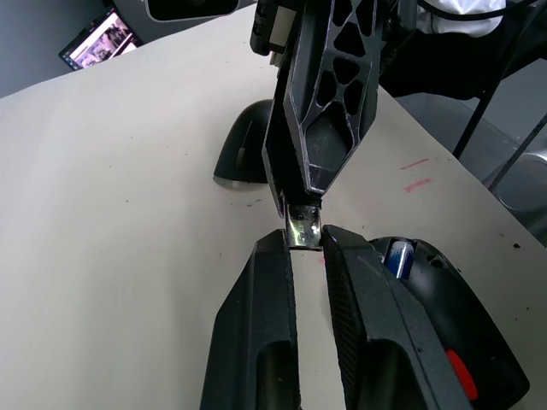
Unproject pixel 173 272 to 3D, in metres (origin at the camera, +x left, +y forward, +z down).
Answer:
(0.074, 0.251, 0.050)

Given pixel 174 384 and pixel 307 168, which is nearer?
pixel 307 168

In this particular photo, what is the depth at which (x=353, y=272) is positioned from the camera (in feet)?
0.238

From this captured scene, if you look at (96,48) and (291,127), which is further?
(96,48)

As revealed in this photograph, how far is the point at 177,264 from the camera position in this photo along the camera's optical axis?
255mm

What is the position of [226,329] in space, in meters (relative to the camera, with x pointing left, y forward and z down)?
(0.009, 0.065, 0.024)

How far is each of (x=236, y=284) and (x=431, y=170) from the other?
0.218 metres

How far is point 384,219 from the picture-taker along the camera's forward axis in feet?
0.762

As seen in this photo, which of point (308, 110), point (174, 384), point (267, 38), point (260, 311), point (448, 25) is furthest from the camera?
point (448, 25)

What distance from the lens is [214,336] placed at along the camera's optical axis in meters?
0.065

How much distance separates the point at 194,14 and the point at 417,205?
18.0 centimetres

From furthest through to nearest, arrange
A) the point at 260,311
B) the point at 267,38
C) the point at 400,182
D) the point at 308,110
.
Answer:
the point at 400,182
the point at 267,38
the point at 308,110
the point at 260,311

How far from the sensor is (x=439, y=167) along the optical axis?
247 mm

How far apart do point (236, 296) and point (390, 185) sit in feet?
0.668

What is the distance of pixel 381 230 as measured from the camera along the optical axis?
0.227m

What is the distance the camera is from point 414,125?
11.08 inches

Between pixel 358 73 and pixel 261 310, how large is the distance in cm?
7.2

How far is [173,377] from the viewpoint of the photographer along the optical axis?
20.2 cm

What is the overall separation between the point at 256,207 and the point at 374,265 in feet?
0.651

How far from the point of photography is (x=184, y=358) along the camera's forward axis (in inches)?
8.15

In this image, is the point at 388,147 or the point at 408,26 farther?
the point at 388,147

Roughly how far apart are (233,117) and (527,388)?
31.6 centimetres

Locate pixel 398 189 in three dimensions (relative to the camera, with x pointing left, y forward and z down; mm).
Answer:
(-92, 245, -13)
